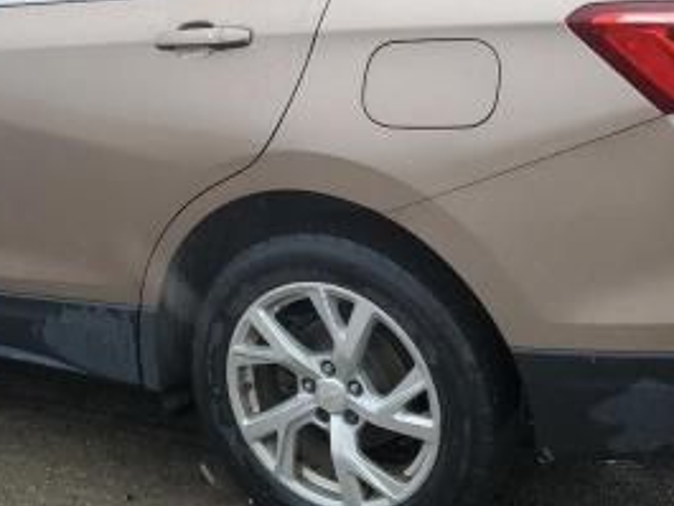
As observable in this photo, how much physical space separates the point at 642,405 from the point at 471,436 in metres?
0.37

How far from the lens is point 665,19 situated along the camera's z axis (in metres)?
2.83

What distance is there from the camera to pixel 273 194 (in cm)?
321

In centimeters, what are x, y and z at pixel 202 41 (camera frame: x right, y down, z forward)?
(-31, -49, 323)

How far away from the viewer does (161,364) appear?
3.53 m

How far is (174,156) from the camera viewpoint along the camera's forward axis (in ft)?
10.8

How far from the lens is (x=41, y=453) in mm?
3991

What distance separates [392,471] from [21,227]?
1.12 metres

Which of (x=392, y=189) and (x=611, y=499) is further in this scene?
(x=611, y=499)

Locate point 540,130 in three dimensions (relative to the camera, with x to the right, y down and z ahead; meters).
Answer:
(0.41, -0.25, 2.90)

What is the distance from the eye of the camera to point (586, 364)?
298cm

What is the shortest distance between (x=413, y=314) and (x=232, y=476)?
2.57ft

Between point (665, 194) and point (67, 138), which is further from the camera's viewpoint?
point (67, 138)

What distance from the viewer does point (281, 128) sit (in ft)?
10.2

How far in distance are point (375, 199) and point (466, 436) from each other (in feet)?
1.79

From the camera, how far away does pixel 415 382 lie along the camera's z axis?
10.4 feet

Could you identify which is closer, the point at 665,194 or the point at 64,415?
the point at 665,194

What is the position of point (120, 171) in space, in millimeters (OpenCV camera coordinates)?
(-520, -195, 3382)

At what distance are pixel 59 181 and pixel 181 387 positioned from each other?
610 millimetres

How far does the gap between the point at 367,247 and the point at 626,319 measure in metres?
0.57

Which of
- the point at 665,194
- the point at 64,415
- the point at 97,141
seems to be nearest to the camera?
the point at 665,194

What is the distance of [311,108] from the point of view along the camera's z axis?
3.09 meters

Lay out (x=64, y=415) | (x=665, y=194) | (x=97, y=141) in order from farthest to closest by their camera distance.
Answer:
(x=64, y=415) > (x=97, y=141) > (x=665, y=194)
